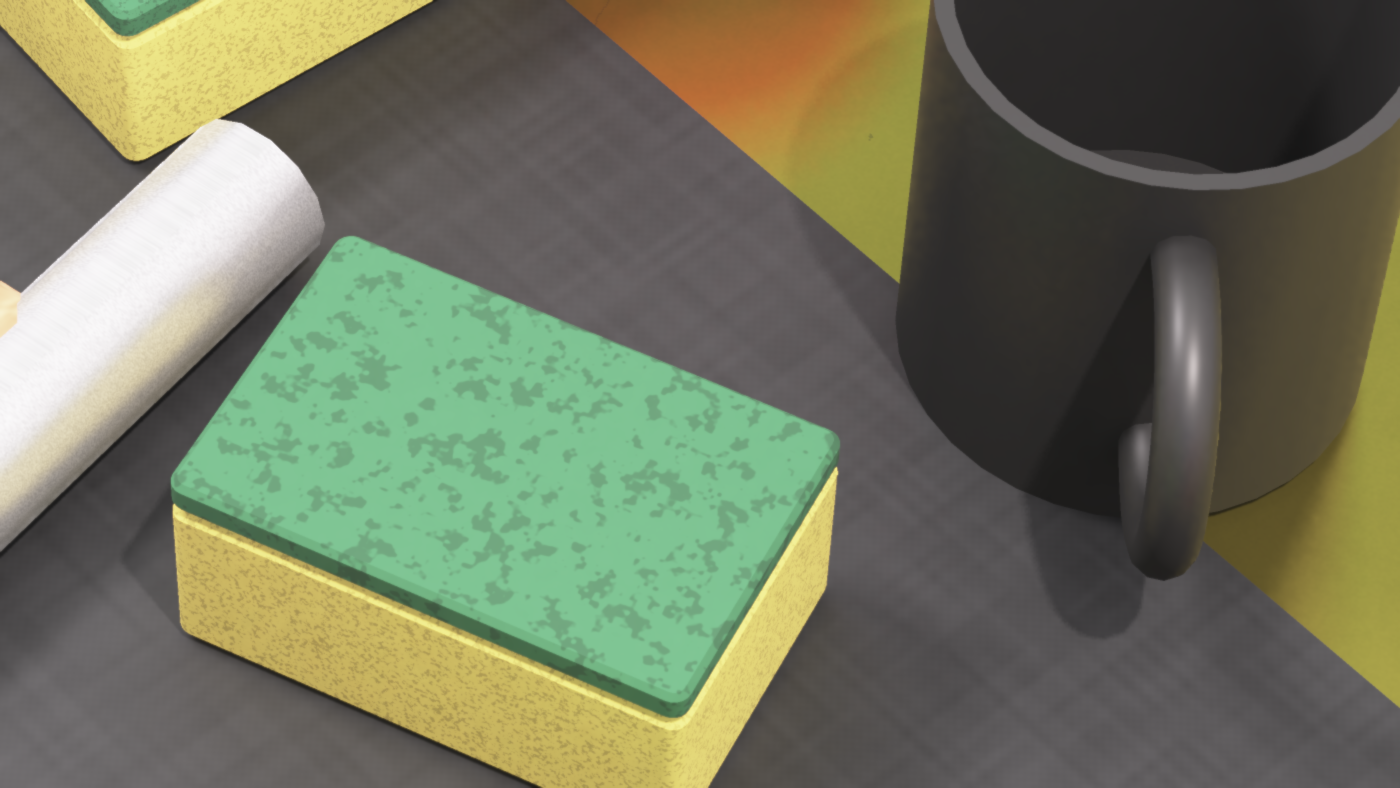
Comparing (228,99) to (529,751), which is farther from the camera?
(228,99)

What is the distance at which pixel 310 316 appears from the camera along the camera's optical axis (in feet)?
2.564

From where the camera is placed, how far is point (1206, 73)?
0.837 m

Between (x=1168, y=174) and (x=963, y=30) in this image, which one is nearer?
(x=1168, y=174)

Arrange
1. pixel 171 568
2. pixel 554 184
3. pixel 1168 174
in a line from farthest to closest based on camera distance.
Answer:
1. pixel 554 184
2. pixel 171 568
3. pixel 1168 174

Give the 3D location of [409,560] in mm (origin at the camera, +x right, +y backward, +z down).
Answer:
(-43, -754, 24)

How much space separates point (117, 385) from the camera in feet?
2.613

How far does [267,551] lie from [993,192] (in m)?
0.121

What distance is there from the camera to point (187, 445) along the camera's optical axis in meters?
0.814

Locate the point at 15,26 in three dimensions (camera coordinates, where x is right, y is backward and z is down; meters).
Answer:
(-0.114, -0.859, -0.061)

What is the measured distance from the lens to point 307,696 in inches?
30.93

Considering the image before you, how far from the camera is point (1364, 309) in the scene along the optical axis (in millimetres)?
799

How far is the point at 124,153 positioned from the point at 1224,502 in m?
0.190

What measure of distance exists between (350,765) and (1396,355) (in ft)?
0.616

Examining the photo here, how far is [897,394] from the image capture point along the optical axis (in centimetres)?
82.6

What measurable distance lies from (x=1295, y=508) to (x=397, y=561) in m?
0.153

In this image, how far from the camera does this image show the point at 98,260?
0.803m
